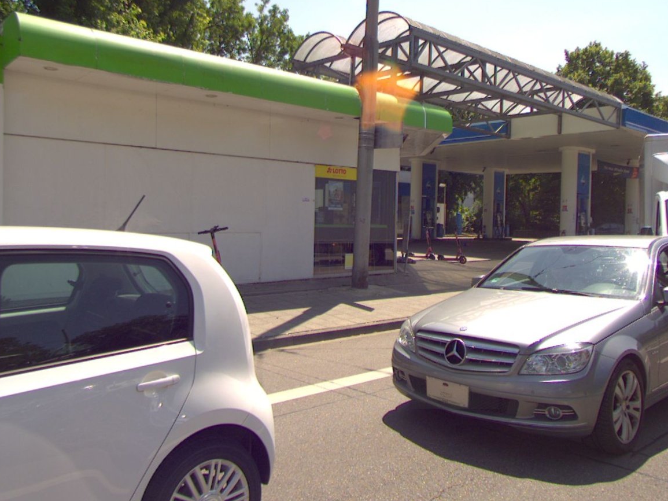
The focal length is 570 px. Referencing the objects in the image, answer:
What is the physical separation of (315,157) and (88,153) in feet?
15.8

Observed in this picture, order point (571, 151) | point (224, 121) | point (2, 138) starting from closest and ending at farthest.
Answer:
1. point (2, 138)
2. point (224, 121)
3. point (571, 151)

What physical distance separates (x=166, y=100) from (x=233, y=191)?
205 cm

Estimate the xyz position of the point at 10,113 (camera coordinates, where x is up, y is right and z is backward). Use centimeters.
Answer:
(194, -476, -809)

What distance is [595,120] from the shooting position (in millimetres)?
22185

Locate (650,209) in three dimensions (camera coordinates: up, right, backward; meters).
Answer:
(0.79, 6.17, -11.61)

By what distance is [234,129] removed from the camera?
35.3 ft

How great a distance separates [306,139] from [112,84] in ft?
13.9

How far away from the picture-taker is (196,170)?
405 inches

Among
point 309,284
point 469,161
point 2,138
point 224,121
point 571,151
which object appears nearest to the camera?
point 2,138

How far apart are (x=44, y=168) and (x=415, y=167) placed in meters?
26.8

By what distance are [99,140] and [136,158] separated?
68 centimetres

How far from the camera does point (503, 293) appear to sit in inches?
196

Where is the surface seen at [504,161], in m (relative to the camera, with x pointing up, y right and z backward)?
(5.25, 10.27, -35.29)

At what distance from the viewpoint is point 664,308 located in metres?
4.62

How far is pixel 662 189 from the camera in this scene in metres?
11.5

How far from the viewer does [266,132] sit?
11269mm

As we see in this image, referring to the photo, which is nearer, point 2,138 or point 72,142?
point 2,138

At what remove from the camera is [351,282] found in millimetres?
12089

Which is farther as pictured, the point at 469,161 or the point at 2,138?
the point at 469,161

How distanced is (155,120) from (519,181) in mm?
54404

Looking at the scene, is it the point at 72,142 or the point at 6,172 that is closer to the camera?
the point at 6,172

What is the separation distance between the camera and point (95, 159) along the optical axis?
9.02 metres
